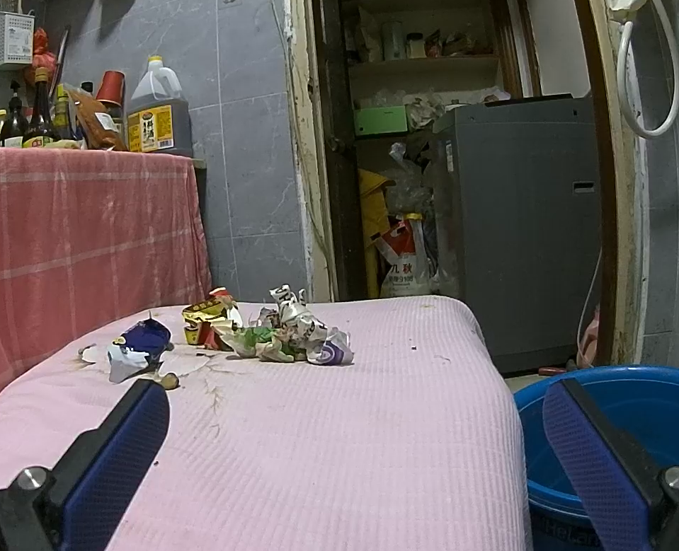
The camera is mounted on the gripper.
camera range gap point (165, 121) over point (182, 533): 25.5 inches
nearer of point (450, 4) and point (441, 538): Point (441, 538)
viewer distance to point (315, 505): 7.5 inches
